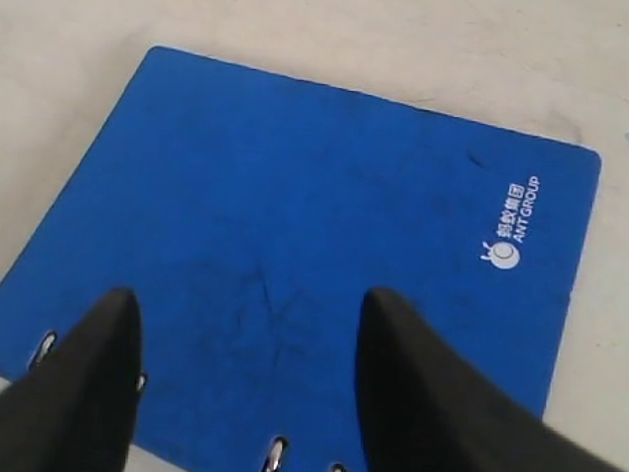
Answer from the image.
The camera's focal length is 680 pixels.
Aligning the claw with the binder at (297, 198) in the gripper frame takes 1.9 cm to the right and 3.4 cm down.
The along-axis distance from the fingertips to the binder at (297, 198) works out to 13.3 cm.
